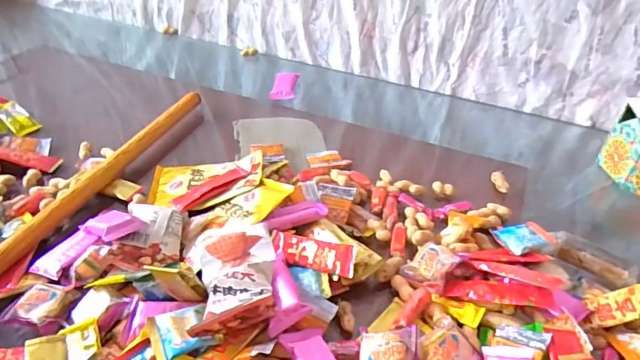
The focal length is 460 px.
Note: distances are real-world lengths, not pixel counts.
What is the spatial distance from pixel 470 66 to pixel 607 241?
1.360ft

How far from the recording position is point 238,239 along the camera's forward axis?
1.582 feet

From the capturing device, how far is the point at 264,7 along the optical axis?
88.6 centimetres

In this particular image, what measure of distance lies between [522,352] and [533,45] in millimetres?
525

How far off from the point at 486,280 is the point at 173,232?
347 mm

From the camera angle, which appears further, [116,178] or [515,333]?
[116,178]

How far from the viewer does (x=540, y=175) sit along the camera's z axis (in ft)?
2.856

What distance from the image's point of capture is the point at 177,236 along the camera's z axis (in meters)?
0.518

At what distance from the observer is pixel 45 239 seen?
550mm

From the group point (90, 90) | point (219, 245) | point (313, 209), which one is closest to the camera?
point (219, 245)

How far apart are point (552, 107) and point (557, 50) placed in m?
0.100

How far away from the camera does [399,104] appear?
2.940 ft

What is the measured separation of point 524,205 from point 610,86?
11.61 inches

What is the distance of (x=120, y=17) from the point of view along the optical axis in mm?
1023

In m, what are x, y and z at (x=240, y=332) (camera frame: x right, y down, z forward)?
(-0.073, 0.140, 0.423)

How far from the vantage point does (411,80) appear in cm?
86.2

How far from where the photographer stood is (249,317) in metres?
0.404

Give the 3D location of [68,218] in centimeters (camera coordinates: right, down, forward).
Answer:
(-31.8, 4.8, 58.9)

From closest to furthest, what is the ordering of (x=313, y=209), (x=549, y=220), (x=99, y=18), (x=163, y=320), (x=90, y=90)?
(x=163, y=320), (x=313, y=209), (x=549, y=220), (x=99, y=18), (x=90, y=90)

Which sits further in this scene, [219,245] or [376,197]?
[376,197]

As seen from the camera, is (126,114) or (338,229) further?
(126,114)

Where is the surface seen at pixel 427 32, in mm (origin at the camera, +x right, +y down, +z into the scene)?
(183, -252, 799)

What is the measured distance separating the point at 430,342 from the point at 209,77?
0.794 metres
